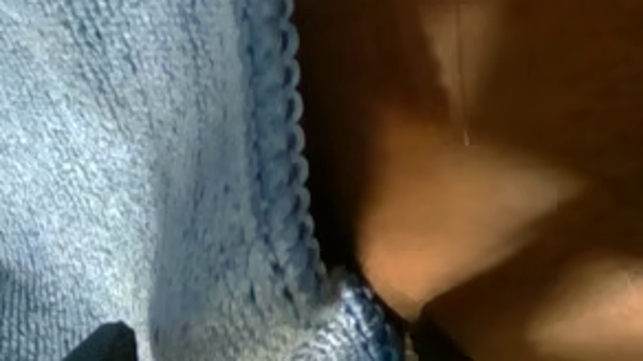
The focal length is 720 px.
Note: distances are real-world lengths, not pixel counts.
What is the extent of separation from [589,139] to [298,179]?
0.103 feet

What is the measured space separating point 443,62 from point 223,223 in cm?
3.5

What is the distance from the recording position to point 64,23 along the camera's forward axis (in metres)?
0.091

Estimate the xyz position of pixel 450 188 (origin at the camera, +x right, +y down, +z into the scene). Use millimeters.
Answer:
(14, 1, 78)

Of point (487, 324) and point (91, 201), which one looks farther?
point (91, 201)

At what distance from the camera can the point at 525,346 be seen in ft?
0.281

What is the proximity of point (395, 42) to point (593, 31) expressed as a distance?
19 mm

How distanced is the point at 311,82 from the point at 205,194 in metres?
0.022

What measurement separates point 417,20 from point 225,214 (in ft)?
0.115

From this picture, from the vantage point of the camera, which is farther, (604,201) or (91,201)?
(91,201)

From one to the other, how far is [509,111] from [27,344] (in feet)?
0.338

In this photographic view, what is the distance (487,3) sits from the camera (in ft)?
0.211

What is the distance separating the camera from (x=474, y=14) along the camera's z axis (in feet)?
0.214

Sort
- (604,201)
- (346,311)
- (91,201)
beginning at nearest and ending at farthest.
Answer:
(604,201), (346,311), (91,201)

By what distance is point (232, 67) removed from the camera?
79 millimetres

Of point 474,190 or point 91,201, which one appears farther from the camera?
point 91,201

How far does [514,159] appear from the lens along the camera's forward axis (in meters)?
0.072

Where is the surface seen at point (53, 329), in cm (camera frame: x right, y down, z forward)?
(-4.9, 2.7, 13.0)

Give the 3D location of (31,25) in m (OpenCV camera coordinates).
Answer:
(-0.040, -0.021, 0.095)

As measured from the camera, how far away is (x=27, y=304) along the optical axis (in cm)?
13.1

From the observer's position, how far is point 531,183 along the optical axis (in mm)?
72

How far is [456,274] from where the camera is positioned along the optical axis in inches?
3.33

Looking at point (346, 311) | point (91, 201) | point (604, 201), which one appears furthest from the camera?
point (91, 201)
